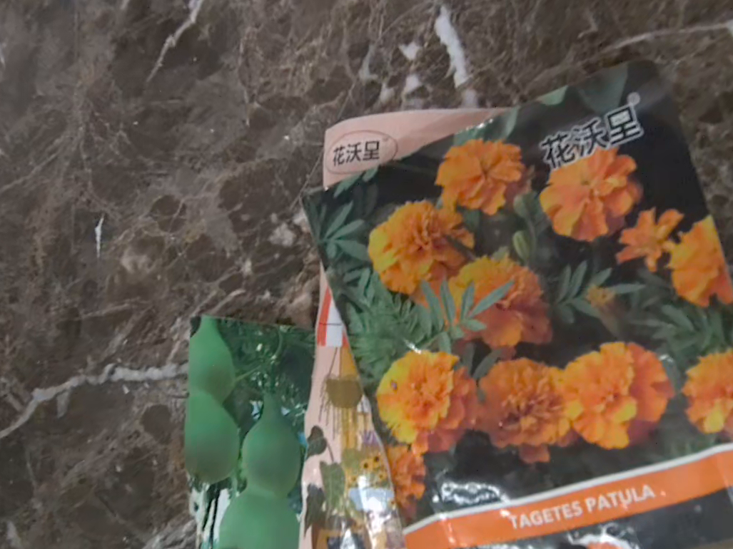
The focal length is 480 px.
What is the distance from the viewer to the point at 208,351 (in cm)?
19.3

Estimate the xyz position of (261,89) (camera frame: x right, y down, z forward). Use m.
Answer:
(-0.040, -0.067, 0.195)

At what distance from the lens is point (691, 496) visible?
0.413ft

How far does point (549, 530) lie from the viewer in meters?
0.138

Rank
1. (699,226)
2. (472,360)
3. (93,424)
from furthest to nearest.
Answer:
(93,424), (472,360), (699,226)

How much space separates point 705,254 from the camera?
12.4 centimetres

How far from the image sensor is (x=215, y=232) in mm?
202

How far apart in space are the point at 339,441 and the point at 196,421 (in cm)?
6.7

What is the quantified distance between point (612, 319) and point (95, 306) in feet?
0.710

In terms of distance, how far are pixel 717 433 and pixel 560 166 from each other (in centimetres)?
8.3

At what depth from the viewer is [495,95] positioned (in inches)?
6.22

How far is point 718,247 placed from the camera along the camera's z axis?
0.122m

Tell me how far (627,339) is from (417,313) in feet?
0.206

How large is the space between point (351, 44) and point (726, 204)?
0.132 metres

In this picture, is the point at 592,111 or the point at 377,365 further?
the point at 377,365

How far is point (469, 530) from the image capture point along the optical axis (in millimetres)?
146

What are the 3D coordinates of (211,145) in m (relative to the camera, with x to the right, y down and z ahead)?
(-0.062, -0.049, 0.204)

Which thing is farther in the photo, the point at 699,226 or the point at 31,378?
the point at 31,378

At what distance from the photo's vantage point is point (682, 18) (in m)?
0.135

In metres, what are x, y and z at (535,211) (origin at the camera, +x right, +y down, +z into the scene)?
(0.051, -0.017, 0.142)

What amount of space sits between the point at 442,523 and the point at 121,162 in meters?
0.194

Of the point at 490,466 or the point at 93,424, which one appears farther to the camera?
the point at 93,424

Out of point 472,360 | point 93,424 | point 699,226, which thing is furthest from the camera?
point 93,424
